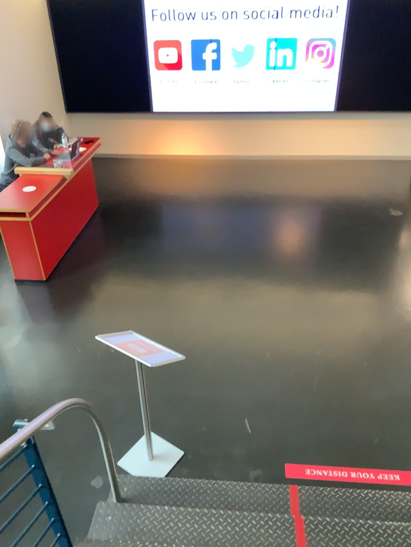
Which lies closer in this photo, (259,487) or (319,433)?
(259,487)

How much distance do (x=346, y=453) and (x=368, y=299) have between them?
193 centimetres

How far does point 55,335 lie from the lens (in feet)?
13.9

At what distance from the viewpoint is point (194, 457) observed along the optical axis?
3113 mm

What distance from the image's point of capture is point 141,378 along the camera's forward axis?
2.85m

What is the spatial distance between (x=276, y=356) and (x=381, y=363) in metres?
0.88

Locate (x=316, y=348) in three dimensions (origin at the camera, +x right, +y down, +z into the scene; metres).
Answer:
(1.00, 0.72, 4.05)

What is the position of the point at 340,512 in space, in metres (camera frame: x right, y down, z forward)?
(0.76, 1.38, 2.55)

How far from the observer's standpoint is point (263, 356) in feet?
13.0

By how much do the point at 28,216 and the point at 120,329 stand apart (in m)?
1.58

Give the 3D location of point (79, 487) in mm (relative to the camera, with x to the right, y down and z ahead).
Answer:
(-810, 1422, 2926)

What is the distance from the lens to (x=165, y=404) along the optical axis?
11.6ft

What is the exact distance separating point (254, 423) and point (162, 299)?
180cm

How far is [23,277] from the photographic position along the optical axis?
499cm

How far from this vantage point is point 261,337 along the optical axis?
4.19 meters

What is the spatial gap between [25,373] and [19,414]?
408 millimetres

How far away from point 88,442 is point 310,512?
160cm

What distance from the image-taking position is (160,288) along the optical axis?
4.95 meters

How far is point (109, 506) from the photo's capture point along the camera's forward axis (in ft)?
8.62
